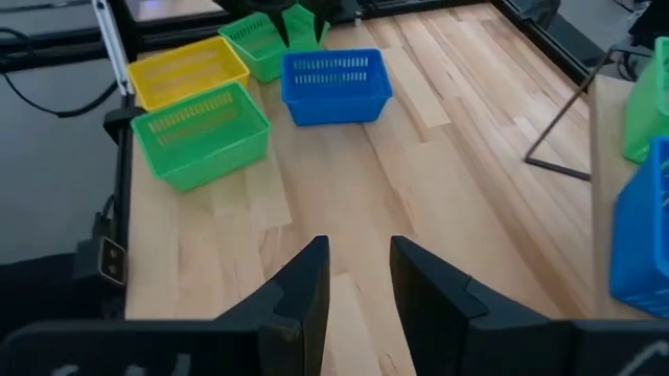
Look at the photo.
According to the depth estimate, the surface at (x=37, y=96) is 56.4 centimetres from the camera.
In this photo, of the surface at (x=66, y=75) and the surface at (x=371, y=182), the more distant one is the surface at (x=66, y=75).
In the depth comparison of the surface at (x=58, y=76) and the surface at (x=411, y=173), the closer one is the surface at (x=411, y=173).
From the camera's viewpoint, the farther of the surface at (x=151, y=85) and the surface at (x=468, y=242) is the surface at (x=151, y=85).
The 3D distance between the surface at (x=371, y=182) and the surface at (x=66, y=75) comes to 57.2 centimetres.
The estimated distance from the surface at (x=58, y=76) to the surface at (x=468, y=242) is 72.0 centimetres.
